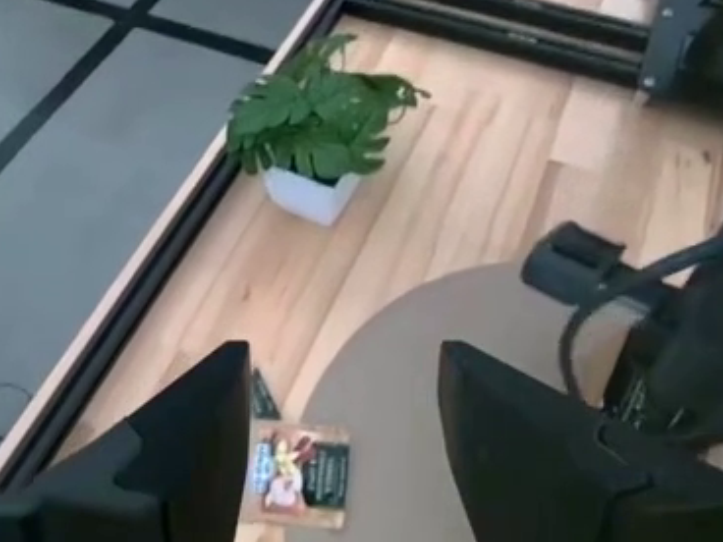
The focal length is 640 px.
pixel (12, 132)/pixel (205, 491) closer to camera ... pixel (205, 491)
pixel (580, 40) or pixel (313, 307) in front ... pixel (313, 307)
distant one of pixel (639, 197), pixel (167, 427) ... pixel (639, 197)
depth to pixel (431, 8) ... 670 mm
pixel (431, 8)–pixel (580, 40) distance ... 152 mm
